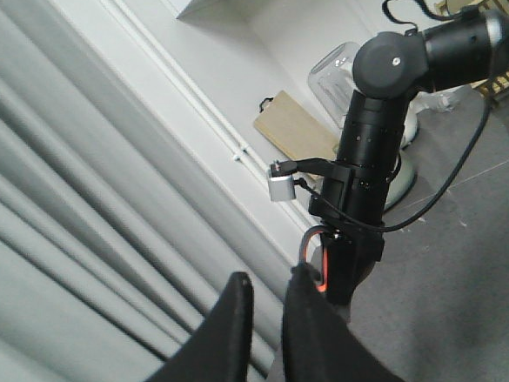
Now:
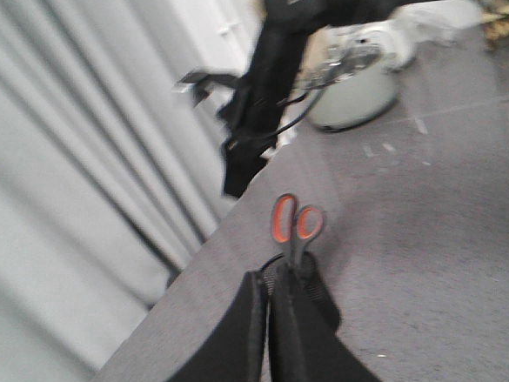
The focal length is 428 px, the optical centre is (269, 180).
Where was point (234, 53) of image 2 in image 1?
[253, 173]
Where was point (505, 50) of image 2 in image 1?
[504, 102]
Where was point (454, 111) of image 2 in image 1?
[479, 176]
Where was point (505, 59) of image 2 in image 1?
out of view
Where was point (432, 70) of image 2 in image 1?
[441, 138]
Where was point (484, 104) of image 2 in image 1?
[506, 163]
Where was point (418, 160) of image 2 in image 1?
[461, 236]
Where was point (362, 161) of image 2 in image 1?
[403, 248]
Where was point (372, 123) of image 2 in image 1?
[400, 204]
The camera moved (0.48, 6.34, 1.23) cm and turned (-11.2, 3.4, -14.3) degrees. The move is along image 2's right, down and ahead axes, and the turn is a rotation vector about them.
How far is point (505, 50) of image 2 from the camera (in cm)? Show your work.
In image 1: (504, 102)
Lens distortion: small
Without the rotation = (504, 102) rotated by (11.2, -3.4, 14.3) degrees = (503, 76)
Shift in y = 76 - 50 = 26 px
Pixels from centre = 76 - 180 = -104 px
Depth = (focal length * move down - pixels from centre * move ahead) / shift = (428 * 6.34 - (-104) * 1.23) / 26 = (2713.52 - (-127.92)) / 26 = 2841.44 / 26 = 109.3 cm
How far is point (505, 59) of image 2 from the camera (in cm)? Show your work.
In image 1: out of view, so can't triangulate
Depth ~ 104.8 cm
